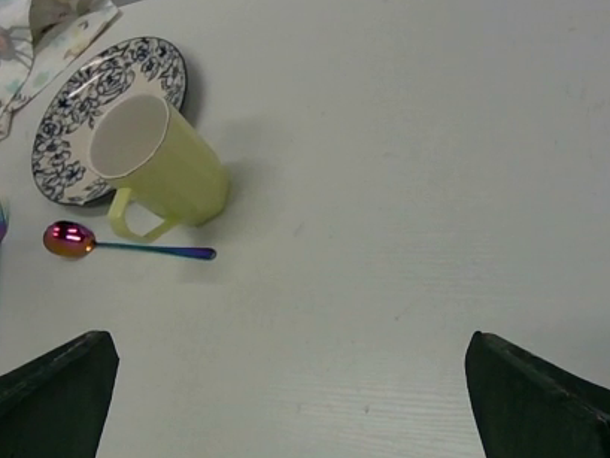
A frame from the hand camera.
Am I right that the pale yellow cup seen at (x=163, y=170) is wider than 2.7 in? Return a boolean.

True

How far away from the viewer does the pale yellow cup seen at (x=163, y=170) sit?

45.9 cm

